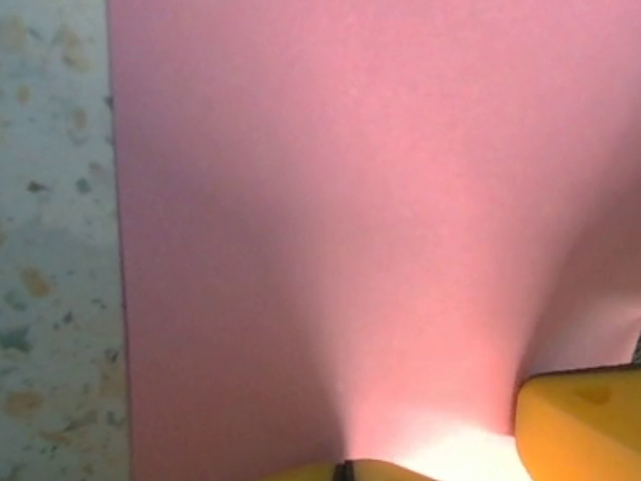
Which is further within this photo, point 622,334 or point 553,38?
point 622,334

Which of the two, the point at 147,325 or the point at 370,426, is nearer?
the point at 147,325

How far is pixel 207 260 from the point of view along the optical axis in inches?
2.55

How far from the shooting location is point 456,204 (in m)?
0.084

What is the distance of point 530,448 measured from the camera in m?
0.104

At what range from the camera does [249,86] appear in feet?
0.201

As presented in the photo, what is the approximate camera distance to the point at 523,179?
89 millimetres

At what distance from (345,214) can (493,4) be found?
0.031 meters

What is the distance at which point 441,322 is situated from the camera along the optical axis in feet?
0.295

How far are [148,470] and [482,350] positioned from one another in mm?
52

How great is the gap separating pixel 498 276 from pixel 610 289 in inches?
1.25

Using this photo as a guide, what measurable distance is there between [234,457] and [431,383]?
32 mm

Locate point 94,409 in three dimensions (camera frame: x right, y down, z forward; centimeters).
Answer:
(-2.2, 1.7, 6.2)

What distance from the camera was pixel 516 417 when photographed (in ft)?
0.350

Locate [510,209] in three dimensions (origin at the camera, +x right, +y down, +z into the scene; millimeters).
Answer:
(27, -4, 90)

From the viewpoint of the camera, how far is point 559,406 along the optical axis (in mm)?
94

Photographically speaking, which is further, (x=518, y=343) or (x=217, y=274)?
(x=518, y=343)

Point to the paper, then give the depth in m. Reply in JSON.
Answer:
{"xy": [428, 142], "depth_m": 0.078}
